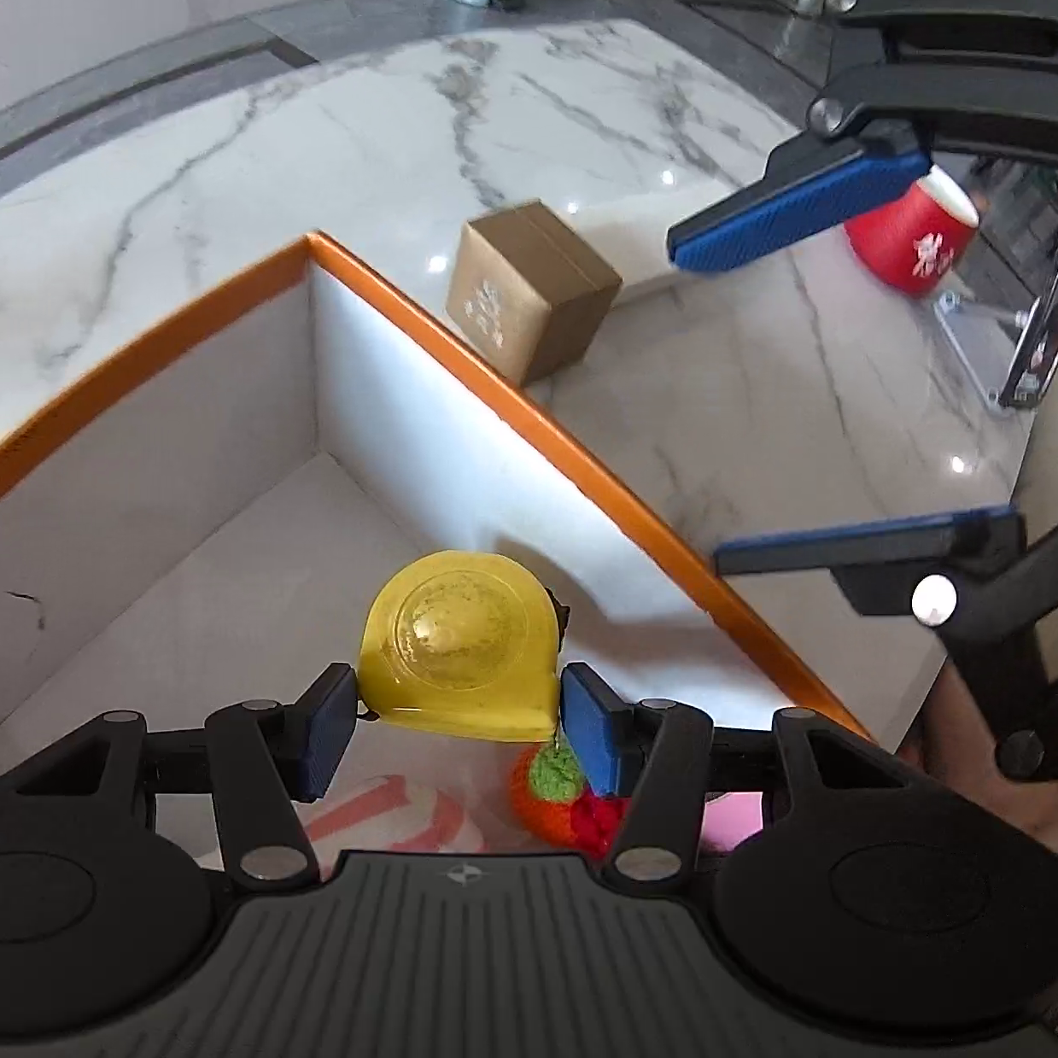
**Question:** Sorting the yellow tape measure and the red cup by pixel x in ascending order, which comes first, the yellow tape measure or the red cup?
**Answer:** the yellow tape measure

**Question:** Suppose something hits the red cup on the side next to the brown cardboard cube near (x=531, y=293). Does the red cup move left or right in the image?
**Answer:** right

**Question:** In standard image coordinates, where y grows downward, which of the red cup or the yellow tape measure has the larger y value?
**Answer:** the yellow tape measure

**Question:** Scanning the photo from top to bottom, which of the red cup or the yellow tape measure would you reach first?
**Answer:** the red cup

